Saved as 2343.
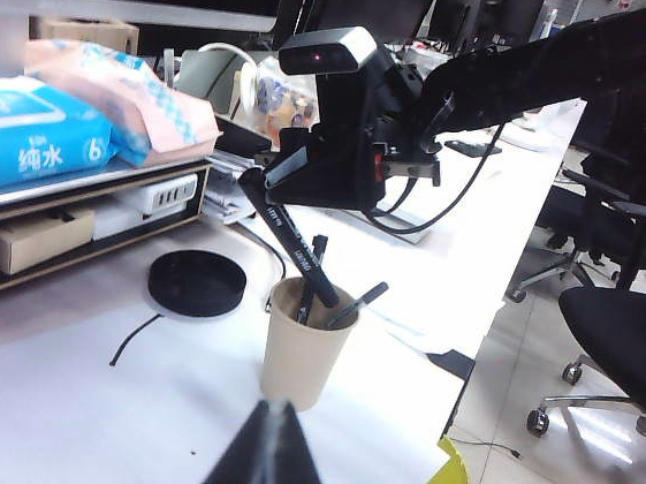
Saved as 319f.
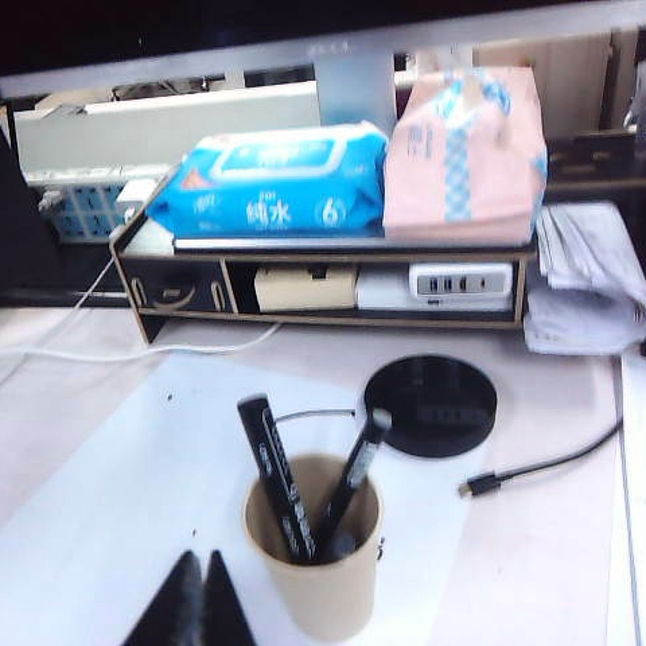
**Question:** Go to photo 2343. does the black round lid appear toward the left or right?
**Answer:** left

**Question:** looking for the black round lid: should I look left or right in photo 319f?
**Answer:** right

